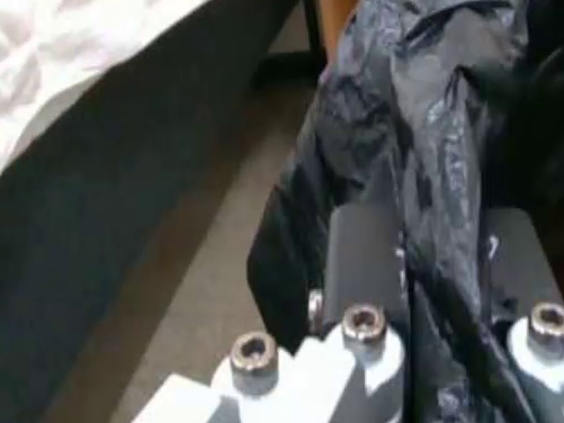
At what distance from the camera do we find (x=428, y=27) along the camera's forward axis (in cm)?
12.5

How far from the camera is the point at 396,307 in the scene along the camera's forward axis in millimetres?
101

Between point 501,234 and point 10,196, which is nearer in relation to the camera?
point 501,234

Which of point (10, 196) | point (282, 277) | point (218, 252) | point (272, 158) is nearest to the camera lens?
point (282, 277)

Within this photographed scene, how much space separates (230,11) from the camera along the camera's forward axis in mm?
700

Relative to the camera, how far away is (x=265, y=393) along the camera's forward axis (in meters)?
0.10

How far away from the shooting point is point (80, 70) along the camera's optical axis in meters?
0.41

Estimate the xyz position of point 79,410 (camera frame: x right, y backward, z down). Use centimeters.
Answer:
(-23.8, -71.1, 17.9)

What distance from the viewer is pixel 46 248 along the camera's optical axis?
0.42 meters

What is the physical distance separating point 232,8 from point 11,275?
1.305 feet

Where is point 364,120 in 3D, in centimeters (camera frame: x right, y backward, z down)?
(2.1, -13.6, -1.7)

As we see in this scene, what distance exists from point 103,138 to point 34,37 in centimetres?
13.1

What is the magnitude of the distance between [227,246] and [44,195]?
46.2 centimetres

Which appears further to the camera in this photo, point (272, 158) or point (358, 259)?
point (272, 158)

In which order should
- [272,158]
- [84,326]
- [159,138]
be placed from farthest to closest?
[272,158], [159,138], [84,326]

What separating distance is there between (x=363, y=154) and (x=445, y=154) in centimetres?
3.3

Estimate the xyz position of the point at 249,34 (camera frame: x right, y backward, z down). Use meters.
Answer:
(-0.041, -0.759, -0.180)

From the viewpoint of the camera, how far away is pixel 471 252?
0.326ft

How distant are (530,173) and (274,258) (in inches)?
3.41

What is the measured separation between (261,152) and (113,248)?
581 millimetres

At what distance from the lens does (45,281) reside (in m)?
0.43

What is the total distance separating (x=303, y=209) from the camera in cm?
16.0

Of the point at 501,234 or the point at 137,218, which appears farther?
the point at 137,218
